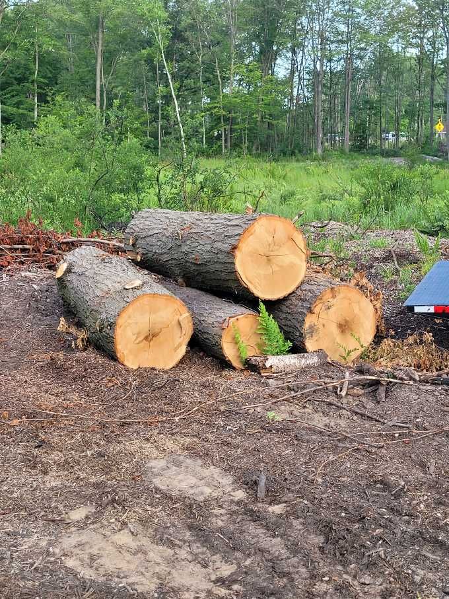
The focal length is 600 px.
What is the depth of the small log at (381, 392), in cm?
440.6
